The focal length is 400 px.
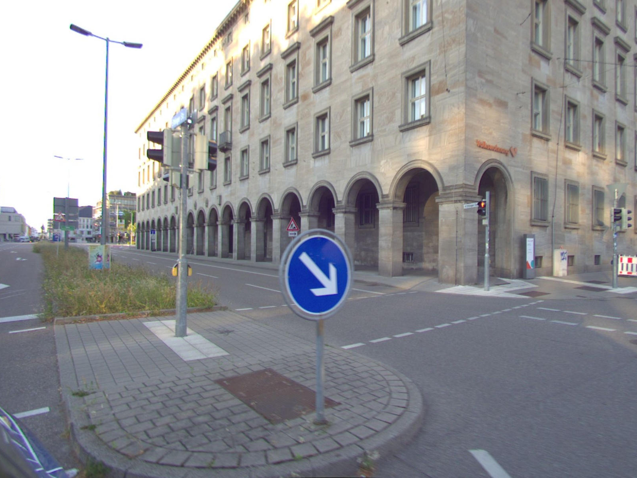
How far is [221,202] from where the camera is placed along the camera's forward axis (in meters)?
36.3

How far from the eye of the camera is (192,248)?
45.7m

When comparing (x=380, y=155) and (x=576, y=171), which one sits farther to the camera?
(x=576, y=171)

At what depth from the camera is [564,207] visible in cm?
1949

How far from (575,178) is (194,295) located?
2019cm

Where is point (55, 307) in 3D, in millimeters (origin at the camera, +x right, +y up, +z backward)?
(-5077, -1291, -7925)

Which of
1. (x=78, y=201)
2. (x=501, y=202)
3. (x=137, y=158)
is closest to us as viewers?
(x=501, y=202)

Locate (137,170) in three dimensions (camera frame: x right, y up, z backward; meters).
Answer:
(-30.69, 11.32, -69.22)

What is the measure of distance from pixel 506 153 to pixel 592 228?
913 cm

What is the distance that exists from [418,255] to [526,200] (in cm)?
604

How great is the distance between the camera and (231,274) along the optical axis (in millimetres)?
20089

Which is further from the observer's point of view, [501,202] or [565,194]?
[565,194]

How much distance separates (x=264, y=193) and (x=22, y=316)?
21.9 meters

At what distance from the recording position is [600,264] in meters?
21.9

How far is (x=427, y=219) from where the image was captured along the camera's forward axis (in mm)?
20771

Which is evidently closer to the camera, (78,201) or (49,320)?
(49,320)

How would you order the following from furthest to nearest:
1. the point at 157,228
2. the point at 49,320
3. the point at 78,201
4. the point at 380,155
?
the point at 157,228 > the point at 78,201 > the point at 380,155 > the point at 49,320

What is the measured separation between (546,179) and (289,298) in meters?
14.3

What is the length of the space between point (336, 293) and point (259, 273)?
31.5ft

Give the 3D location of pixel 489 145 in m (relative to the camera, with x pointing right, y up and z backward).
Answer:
(6.92, 3.68, -15.74)

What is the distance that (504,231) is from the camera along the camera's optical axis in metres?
17.0

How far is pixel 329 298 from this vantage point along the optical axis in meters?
11.4

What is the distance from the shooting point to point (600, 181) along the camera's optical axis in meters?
21.9
